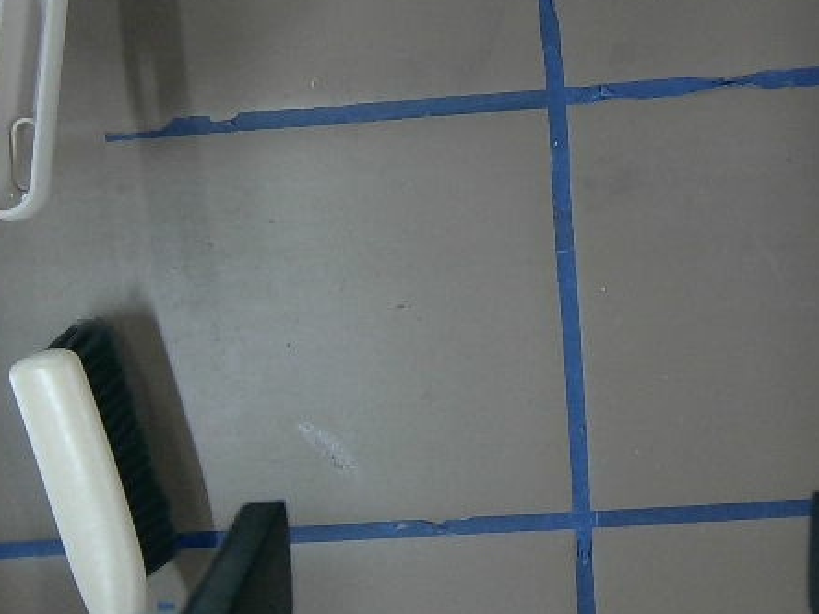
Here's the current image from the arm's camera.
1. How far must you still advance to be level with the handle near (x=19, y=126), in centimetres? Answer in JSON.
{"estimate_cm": 25.2}
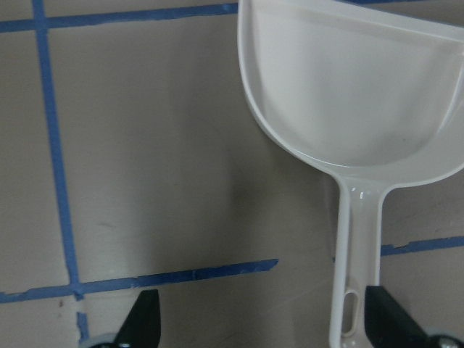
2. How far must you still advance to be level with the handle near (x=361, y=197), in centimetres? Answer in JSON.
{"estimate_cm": 9.7}
